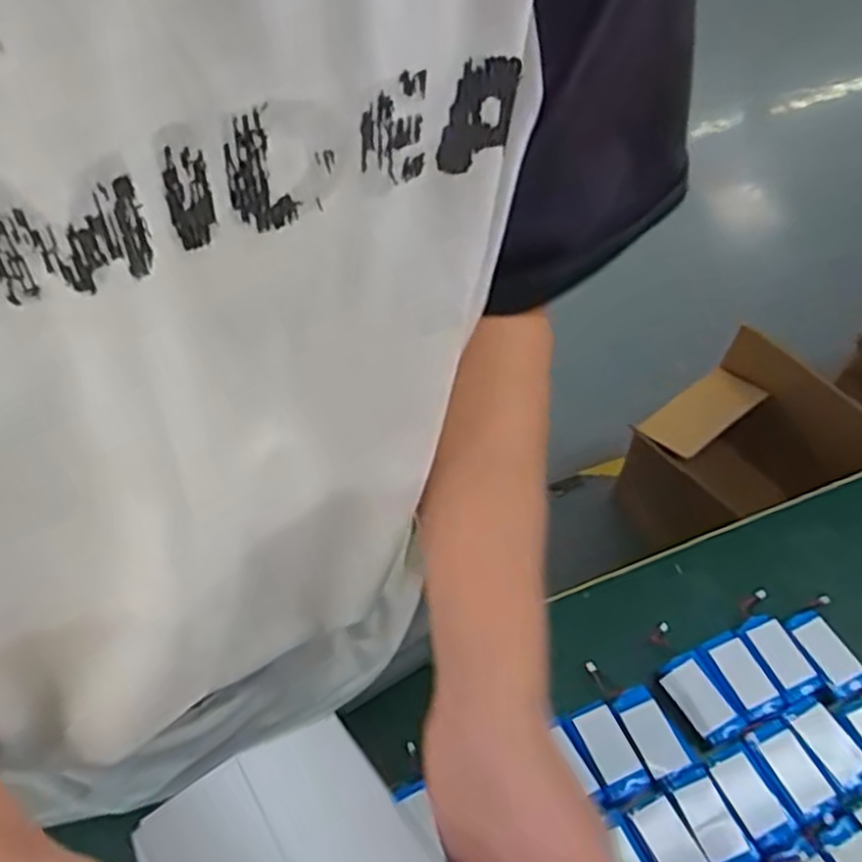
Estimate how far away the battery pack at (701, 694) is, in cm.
59.2
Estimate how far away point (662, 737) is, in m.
0.572
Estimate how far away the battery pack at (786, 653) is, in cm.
61.1
